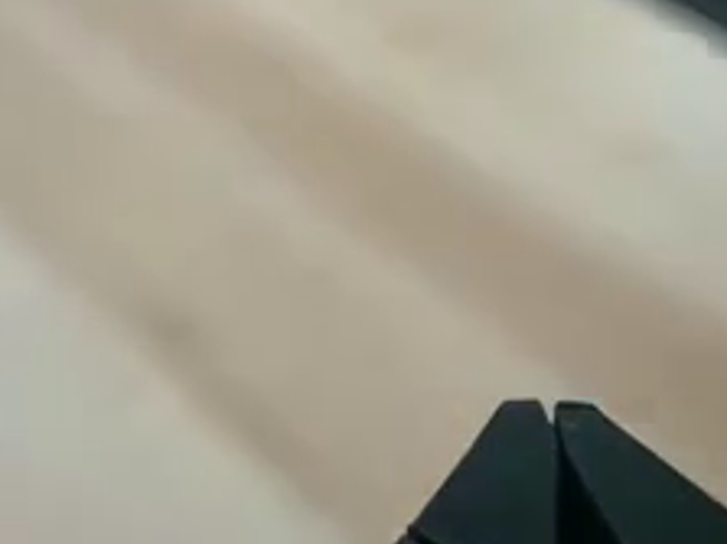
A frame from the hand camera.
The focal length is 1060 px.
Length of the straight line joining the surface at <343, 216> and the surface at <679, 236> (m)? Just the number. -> 0.062
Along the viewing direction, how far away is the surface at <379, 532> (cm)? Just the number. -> 15.4
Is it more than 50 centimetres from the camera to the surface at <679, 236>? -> no
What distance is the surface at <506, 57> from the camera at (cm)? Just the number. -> 22.4
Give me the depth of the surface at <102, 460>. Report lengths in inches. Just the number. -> 6.3
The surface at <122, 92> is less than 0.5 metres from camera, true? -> yes
